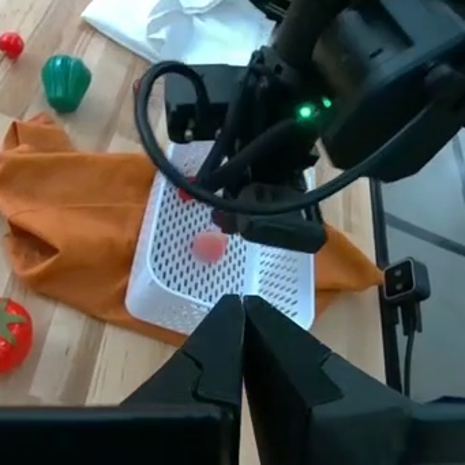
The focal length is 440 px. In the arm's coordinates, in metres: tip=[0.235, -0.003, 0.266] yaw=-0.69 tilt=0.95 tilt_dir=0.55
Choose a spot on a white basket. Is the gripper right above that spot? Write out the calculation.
White basket: pixel (161, 306)
Spot straight below the gripper: (70, 438)
Error right in the picture ≈ 0.046 m
Error up in the picture ≈ 0.091 m
Picture right, in the arm's axes = (cos(yaw), sin(yaw)) = (cos(-0.69), sin(-0.69)) = (0.771, -0.637)
Picture up, in the arm's axes = (-sin(yaw), cos(yaw)) = (0.637, 0.771)
Move = error right × picture right + error up × picture up = 0.046 × (0.771, -0.637) + 0.091 × (0.637, 0.771) = (0.093, 0.041) m
Target = tip + move = (0.235, -0.003) + (0.093, 0.041) = (0.328, 0.038) m
Distance to move = √(0.093² + 0.041²) = 0.102 m
Lined up (within 0.02 m)? 0.102 ≥ 0.02, so no
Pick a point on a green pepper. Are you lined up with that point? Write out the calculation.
Green pepper: pixel (64, 71)
Spot straight below the gripper: (70, 438)
Error right in the picture ≈ -0.062 m
Error up in the picture ≈ 0.331 m
Picture right, in the arm's axes = (cos(yaw), sin(yaw)) = (cos(-0.69), sin(-0.69)) = (0.771, -0.637)
Picture up, in the arm's axes = (-sin(yaw), cos(yaw)) = (0.637, 0.771)
Move = error right × picture right + error up × picture up = -0.062 × (0.771, -0.637) + 0.331 × (0.637, 0.771) = (0.163, 0.295) m
Target = tip + move = (0.235, -0.003) + (0.163, 0.295) = (0.398, 0.292) m
Distance to move = √(0.163² + 0.295²) = 0.337 m
Lined up (within 0.02 m)? 0.337 ≥ 0.02, so no
